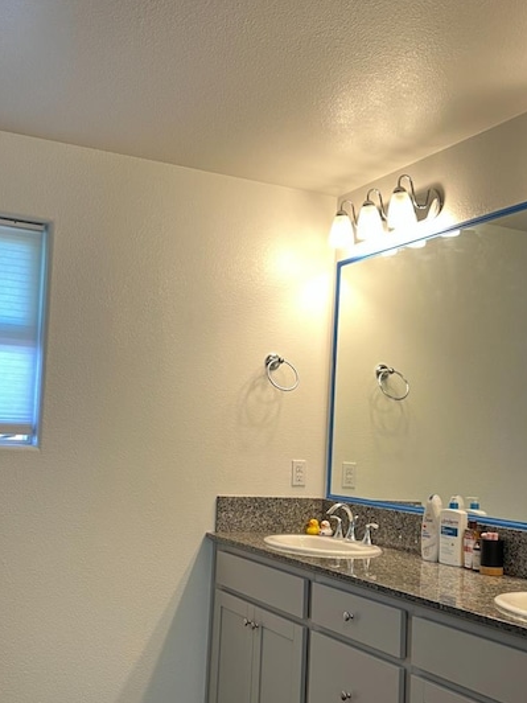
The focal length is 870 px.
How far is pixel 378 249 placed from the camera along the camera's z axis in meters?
3.62

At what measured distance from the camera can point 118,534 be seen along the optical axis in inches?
133

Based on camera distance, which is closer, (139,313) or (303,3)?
(303,3)

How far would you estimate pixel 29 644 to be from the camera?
10.4 feet

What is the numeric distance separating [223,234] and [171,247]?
0.24 metres

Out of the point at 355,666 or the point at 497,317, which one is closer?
the point at 355,666

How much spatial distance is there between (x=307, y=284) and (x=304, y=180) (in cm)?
45

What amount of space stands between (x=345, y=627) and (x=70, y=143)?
2.04 m

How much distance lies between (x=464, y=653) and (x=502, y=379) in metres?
1.09

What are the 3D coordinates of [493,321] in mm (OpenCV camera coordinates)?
(787, -101, 3036)

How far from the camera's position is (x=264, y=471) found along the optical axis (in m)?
3.68

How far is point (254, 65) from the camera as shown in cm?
262

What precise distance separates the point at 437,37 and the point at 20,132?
5.31 feet

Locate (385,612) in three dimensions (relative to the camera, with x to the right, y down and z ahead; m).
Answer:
(0.34, 0.73, 2.44)

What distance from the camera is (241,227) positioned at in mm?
3681

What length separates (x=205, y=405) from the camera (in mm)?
3570

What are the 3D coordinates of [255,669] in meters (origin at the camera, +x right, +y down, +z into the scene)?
(-0.03, 1.15, 3.12)

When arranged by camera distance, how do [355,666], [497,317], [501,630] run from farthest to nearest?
[497,317]
[355,666]
[501,630]

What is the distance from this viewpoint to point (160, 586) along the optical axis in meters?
3.43

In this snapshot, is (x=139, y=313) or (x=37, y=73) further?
(x=139, y=313)

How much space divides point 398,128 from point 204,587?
1.92 m

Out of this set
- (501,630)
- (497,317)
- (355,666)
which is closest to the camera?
(501,630)

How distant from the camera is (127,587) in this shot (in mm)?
3369
